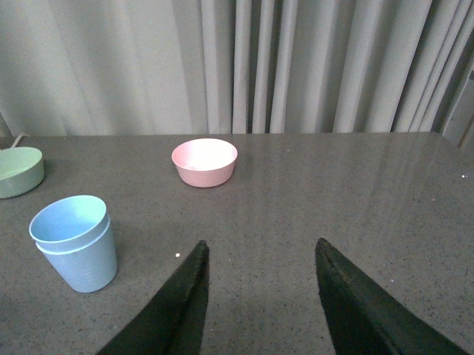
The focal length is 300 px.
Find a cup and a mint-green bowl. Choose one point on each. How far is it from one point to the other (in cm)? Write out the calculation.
Cup: pixel (86, 268), depth: about 31.3 cm
Mint-green bowl: pixel (25, 163), depth: about 55.9 cm
Gap across the image: about 27.5 cm
Depth gap = 55.9 - 31.3 = 24.6 cm
Distance = sqrt(gap across the image^2 + depth gap^2) = sqrt(27.5^2 + 24.6^2) = 36.9 cm
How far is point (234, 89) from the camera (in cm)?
64.8
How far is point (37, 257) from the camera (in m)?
0.390
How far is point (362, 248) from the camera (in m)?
0.399
